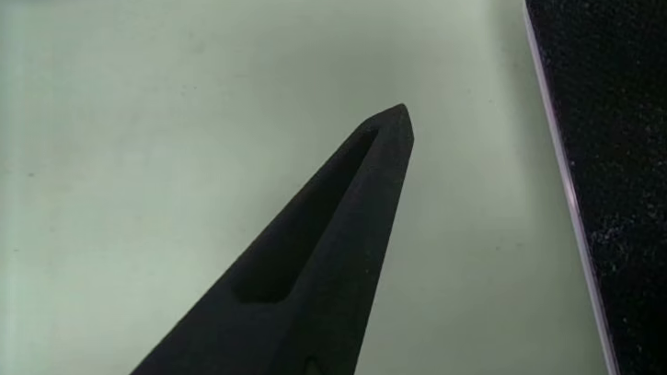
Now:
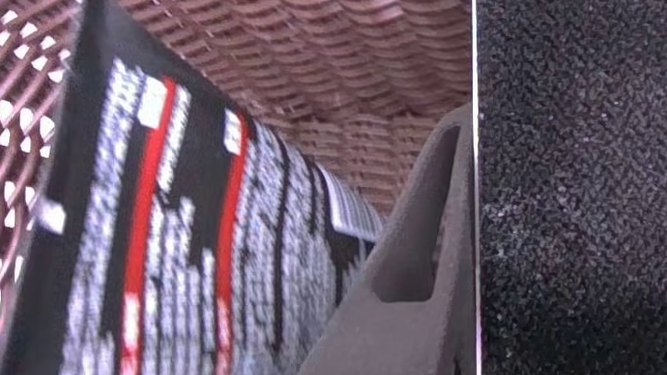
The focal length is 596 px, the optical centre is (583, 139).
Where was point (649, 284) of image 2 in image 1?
moved
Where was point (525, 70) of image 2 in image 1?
moved
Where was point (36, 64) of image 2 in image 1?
out of view
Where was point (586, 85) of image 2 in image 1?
moved
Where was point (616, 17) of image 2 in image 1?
moved
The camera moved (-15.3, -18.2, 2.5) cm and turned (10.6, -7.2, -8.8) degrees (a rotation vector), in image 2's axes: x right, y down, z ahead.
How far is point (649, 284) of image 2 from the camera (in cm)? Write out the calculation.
Match in image 1: it moved, so can't triangulate
Estimated depth ≈ 8.8 cm
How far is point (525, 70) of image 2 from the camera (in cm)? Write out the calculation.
Match in image 1: it moved, so can't triangulate
Estimated depth ≈ 9.2 cm
